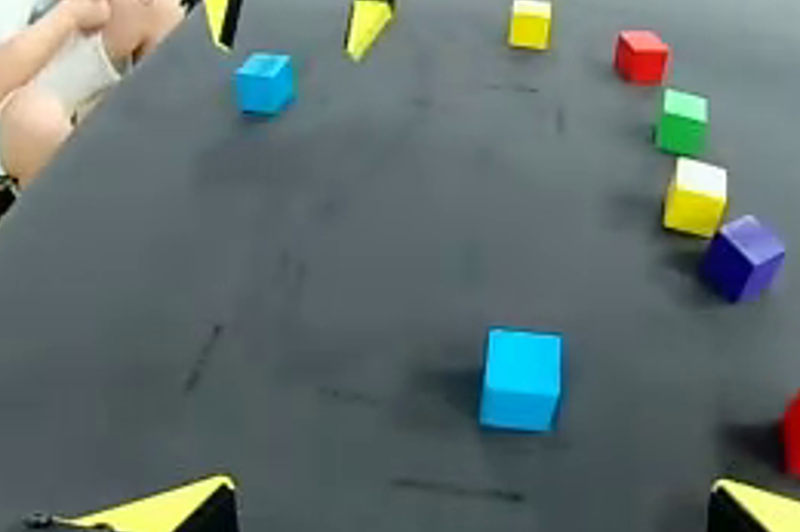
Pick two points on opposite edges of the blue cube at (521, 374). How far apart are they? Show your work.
Physical size ≈ 4.0 cm
Endpoints: (517, 427), (526, 332)
Apparent size = √((526 − 517)² + (427 − 332)²) = 95 px
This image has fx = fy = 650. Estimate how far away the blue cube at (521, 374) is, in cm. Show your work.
Depth = focal length × physical size / apparent size = 650 × 4.0 / 95 = 27.4 cm
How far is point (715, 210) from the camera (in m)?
0.349
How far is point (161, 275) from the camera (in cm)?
31.9
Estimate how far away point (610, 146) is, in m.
0.422
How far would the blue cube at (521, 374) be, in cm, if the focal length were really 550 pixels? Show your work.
Depth = focal length × physical size / apparent size = 550 × 4.0 / 95 = 23.2 cm
